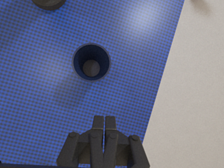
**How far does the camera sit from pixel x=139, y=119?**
Looking through the camera, pixel x=139, y=119 is about 0.317m away.

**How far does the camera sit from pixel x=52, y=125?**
Looking through the camera, pixel x=52, y=125 is about 0.276m away.

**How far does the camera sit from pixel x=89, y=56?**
Looking through the camera, pixel x=89, y=56 is about 0.256m away.

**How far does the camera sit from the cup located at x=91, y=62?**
Looking through the camera, the cup located at x=91, y=62 is about 0.285m away.

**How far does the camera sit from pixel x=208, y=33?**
Looking through the camera, pixel x=208, y=33 is about 1.265m away.

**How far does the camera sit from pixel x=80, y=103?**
Looking through the camera, pixel x=80, y=103 is about 0.287m away.

